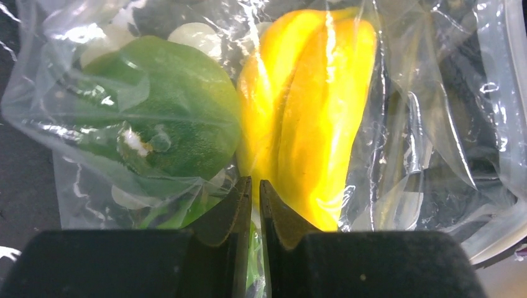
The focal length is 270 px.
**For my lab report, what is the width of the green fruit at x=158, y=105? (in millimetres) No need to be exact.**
80 mm

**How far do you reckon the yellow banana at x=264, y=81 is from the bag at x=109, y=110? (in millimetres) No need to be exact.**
75 mm

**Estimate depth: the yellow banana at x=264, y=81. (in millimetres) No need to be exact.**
131 mm

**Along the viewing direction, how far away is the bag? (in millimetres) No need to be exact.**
125 mm

